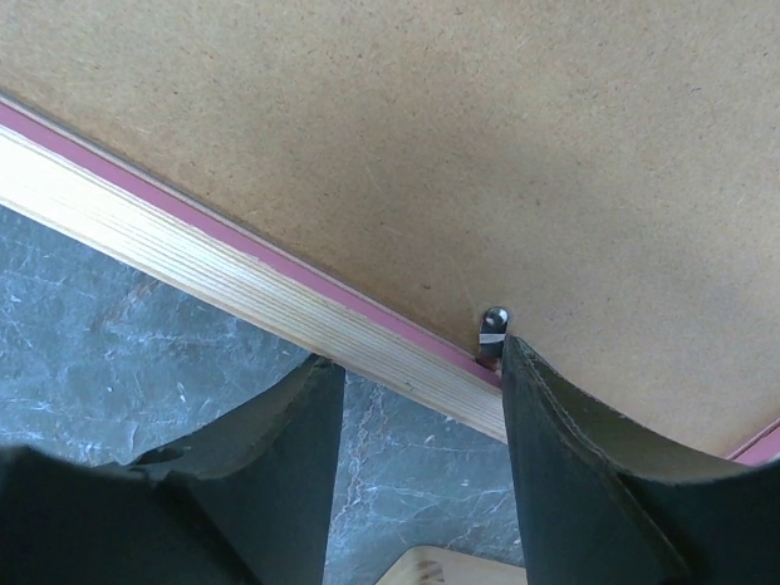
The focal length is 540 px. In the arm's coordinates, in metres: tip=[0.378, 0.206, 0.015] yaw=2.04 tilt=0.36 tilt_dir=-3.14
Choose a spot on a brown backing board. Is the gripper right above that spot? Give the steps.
Brown backing board: at (646, 163)
Going straight down, the gripper lands at: (422, 348)
Gap right in the image: about 0.053 m
Gap up in the image: about 0.051 m
Image right, in the arm's axes = (cos(yaw), sin(yaw)) = (cos(2.04), sin(2.04)) = (-0.452, 0.892)
Image up, in the arm's axes = (-sin(yaw), cos(yaw)) = (-0.892, -0.452)
Move = gap right * image right + gap up * image up = 0.053 * (-0.452, 0.892) + 0.051 * (-0.892, -0.452) = (-0.069, 0.024) m
Goal = tip + move = (0.378, 0.206) + (-0.069, 0.024) = (0.309, 0.230) m
Distance to move = sqrt((-0.069)^2 + 0.024^2) = 0.073 m
Lined up (within 0.02 m)? 0.073 >= 0.02, so no
